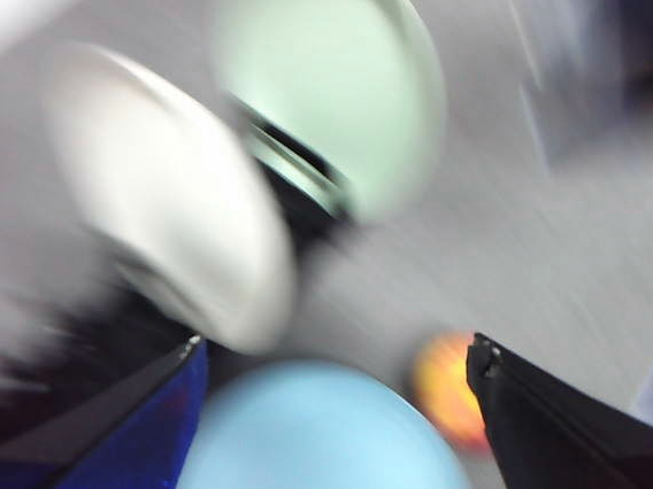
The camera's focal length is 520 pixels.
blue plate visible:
true
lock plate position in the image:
lock plate not visible
